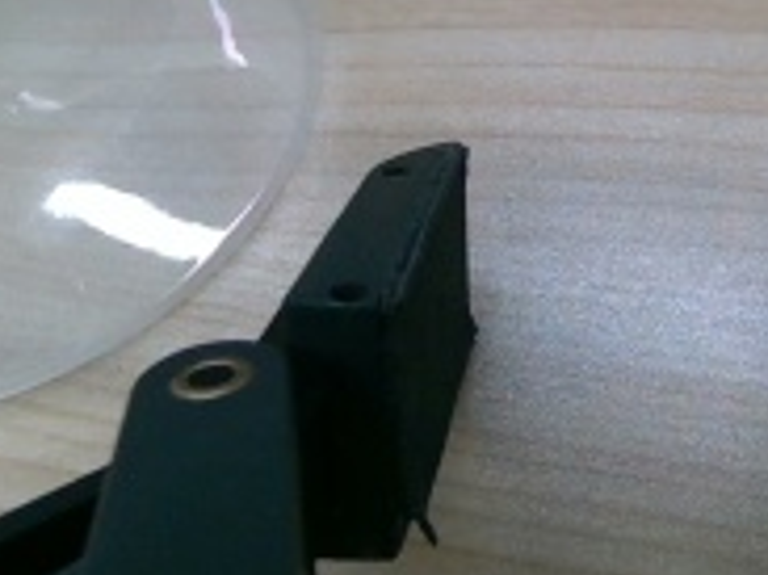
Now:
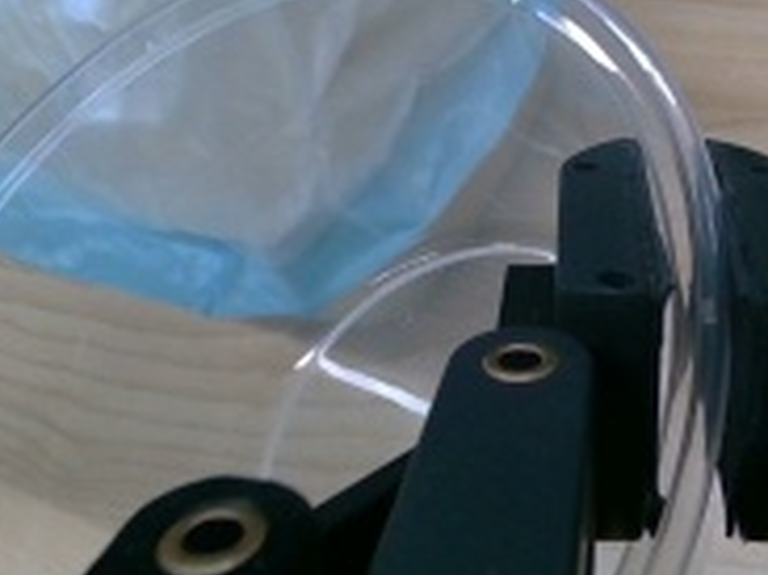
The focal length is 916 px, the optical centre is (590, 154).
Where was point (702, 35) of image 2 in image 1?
out of view
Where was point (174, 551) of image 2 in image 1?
on the gripper
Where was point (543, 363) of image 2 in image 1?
on the gripper
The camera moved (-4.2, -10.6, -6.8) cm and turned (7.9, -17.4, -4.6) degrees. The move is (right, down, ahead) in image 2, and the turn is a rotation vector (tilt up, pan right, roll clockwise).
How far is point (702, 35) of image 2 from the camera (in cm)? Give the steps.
Match in image 1: out of view, so can't triangulate
Depth: about 33.9 cm
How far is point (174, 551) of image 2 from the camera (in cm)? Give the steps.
Match in image 1: it moves with the camera, so can't triangulate
Depth: about 5.5 cm
